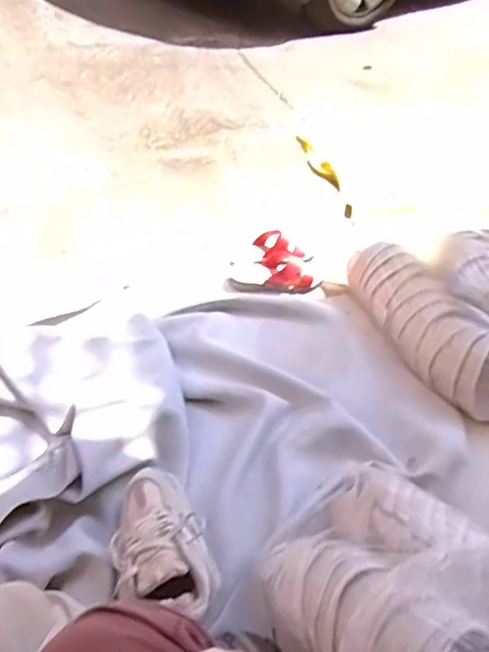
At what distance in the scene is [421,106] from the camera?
2160mm

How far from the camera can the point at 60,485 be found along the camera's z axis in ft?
2.794

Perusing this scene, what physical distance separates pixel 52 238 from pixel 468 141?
1524 mm

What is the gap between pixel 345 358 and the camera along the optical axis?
114.7 cm

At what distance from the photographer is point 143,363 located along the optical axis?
1068 mm

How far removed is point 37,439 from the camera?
100.7 centimetres

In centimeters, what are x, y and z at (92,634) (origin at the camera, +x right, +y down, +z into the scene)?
(-10.8, 22.0, 41.7)

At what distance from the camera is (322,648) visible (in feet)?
2.217

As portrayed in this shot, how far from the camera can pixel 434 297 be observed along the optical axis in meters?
1.085

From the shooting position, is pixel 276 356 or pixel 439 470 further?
pixel 276 356

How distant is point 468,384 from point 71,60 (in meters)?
2.052

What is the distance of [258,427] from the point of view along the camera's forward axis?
3.290 feet

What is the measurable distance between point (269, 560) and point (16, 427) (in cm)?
53.4

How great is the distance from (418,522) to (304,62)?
2.312 m

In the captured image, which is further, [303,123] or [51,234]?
[303,123]

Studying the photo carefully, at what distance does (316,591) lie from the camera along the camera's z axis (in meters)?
0.714

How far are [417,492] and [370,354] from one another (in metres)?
0.399

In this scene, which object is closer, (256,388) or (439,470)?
(439,470)

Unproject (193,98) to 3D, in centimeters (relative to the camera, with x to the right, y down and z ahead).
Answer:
(-19.4, -87.1, 210.6)

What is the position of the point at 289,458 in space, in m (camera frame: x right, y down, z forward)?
(0.079, 0.232, 0.999)

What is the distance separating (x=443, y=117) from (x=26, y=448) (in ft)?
6.245

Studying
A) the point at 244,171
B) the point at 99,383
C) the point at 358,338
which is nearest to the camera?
the point at 99,383

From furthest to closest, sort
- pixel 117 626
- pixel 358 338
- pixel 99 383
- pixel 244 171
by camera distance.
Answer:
pixel 244 171 → pixel 358 338 → pixel 99 383 → pixel 117 626
